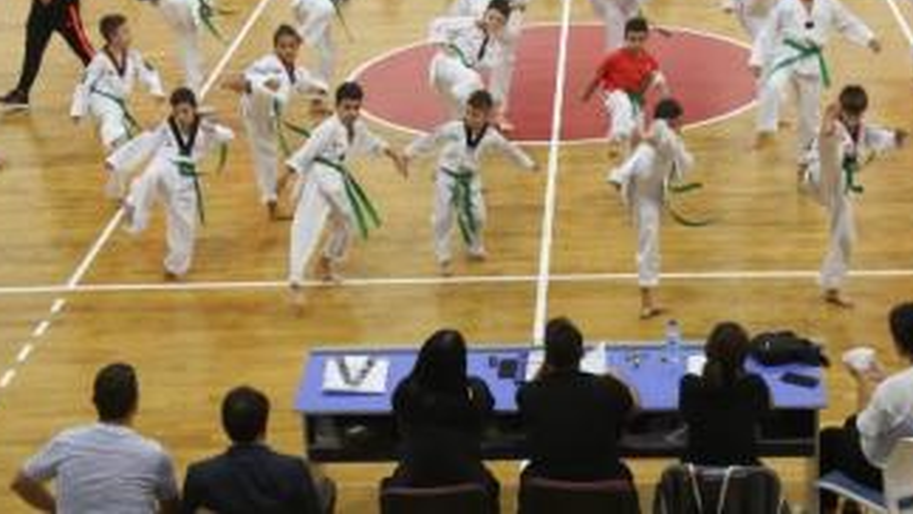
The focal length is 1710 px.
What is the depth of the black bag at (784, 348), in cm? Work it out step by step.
Edges: (749, 347), (824, 349)
Physical span ≈ 35.5 cm
Apparent span = √((824 − 749)² + (349 − 347)²) = 75 px
Depth = focal length × physical span ÷ apparent span = 1710 × 35.5 ÷ 75 = 809.4 cm
